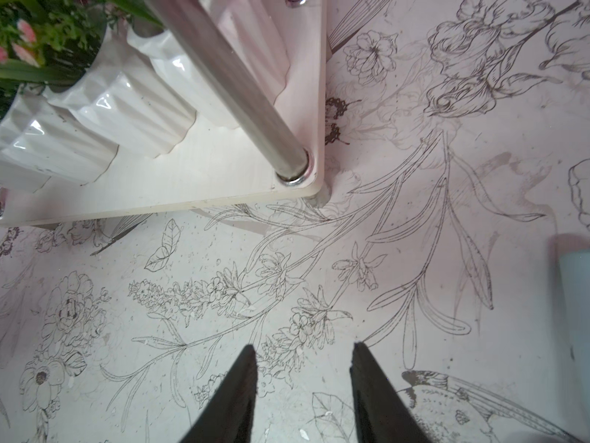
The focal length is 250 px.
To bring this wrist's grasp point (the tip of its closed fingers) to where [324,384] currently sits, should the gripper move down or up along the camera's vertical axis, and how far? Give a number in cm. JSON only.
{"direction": "down", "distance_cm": 7.3}

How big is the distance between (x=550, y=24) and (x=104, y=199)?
0.44 metres

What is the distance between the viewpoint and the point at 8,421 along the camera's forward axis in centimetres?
35.3

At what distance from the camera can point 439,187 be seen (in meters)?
0.20

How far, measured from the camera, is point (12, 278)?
0.44 metres

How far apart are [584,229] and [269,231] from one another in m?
0.24

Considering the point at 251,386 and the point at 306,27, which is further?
the point at 306,27

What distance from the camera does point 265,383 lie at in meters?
0.22

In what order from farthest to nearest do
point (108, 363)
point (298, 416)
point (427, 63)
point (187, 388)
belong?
1. point (108, 363)
2. point (187, 388)
3. point (427, 63)
4. point (298, 416)

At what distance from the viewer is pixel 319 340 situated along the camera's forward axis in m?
0.21

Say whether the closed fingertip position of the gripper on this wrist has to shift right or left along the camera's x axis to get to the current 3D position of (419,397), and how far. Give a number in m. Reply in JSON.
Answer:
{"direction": "right", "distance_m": 0.084}

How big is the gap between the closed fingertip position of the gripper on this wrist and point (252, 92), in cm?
11.0

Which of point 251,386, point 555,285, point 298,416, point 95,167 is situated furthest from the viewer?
point 95,167

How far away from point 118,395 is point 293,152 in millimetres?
321

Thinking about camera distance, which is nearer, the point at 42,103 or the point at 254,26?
the point at 254,26

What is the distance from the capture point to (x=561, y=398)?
146 mm

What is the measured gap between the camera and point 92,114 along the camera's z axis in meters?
0.20

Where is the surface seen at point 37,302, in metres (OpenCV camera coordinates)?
(-0.392, 0.115, 0.393)

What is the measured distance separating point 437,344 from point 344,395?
79 millimetres

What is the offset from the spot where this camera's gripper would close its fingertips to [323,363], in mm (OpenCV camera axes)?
(20, 59, 109)

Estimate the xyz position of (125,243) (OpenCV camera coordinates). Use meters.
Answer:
(-0.226, 0.027, 0.342)

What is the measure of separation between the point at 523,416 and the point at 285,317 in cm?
17.1

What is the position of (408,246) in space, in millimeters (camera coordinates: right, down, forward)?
(92, 18, 199)

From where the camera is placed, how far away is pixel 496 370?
0.16 meters

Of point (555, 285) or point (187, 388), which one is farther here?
point (187, 388)

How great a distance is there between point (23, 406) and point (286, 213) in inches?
17.16

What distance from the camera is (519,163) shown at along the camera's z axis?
0.593 ft
